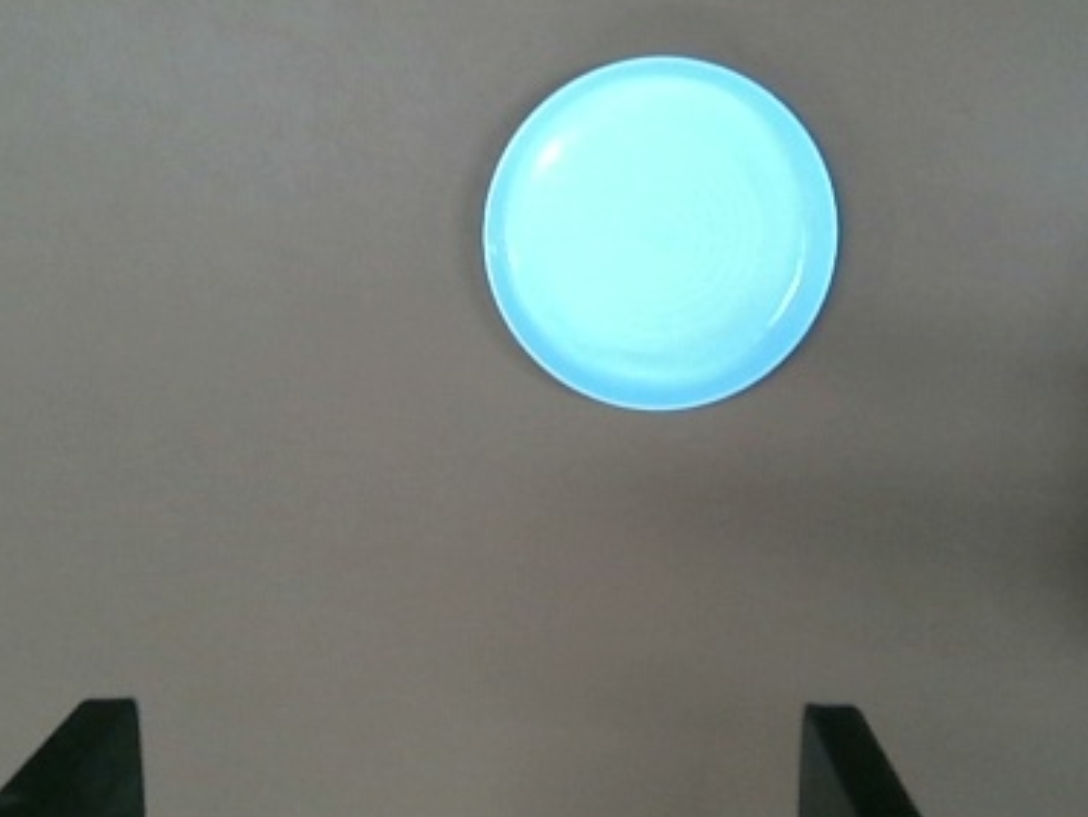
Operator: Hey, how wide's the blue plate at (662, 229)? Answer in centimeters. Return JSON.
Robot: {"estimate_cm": 18.7}
